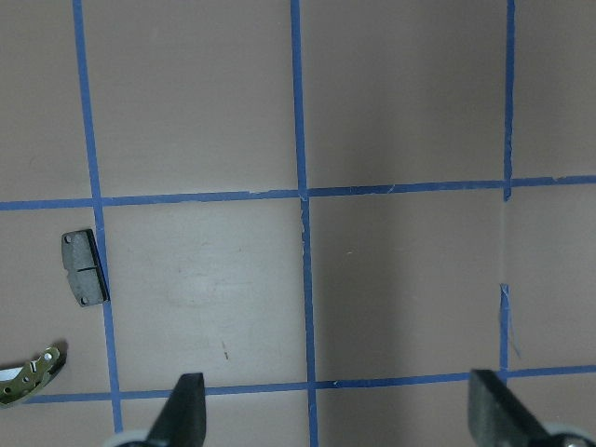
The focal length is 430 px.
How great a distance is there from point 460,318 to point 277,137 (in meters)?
0.313

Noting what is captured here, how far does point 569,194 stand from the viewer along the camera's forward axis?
1.702ft

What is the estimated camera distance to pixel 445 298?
0.529 meters

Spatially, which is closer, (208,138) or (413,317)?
(208,138)

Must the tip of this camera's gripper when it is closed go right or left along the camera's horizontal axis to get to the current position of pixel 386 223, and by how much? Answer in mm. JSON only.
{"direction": "right", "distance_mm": 90}

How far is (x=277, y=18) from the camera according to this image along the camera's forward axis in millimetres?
483

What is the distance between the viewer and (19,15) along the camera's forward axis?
1.549 ft

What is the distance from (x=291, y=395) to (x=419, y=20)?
1.539ft

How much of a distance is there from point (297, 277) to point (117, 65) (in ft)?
1.039

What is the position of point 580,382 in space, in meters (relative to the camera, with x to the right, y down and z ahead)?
(0.358, 0.201, 0.549)

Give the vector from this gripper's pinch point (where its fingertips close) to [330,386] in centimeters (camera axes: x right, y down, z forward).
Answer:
(2.4, 14.2, 37.7)

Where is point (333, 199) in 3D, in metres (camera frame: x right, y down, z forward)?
(0.039, -0.030, 0.509)

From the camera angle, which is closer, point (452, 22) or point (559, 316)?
point (452, 22)

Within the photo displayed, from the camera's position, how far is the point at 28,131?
48.8 cm

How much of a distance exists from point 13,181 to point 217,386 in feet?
1.114

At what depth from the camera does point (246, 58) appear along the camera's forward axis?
1.597ft

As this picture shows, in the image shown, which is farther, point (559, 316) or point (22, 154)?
point (559, 316)

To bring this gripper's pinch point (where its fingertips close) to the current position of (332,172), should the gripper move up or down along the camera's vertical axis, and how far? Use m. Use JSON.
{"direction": "up", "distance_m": 0.119}

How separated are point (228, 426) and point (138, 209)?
290mm

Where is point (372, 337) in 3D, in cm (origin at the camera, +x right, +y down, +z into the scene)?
(8.9, 13.8, 53.1)

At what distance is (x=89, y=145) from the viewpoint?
0.492 meters

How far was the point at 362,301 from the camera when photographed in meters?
0.525

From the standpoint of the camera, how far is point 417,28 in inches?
19.27

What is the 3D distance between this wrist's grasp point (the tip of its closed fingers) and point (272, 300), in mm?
365

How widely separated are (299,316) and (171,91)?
0.301 metres
